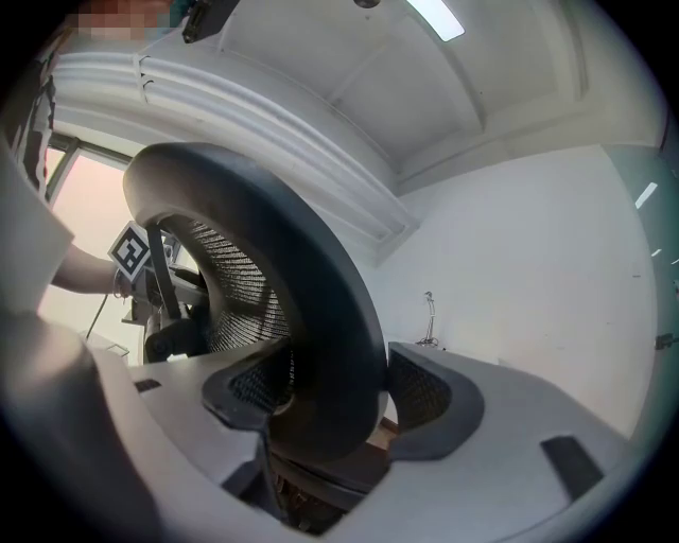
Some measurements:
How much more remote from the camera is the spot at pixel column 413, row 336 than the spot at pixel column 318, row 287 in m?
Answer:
1.22 m
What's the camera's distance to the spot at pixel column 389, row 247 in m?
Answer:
1.81 m
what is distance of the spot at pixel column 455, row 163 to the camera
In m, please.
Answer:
1.44 m
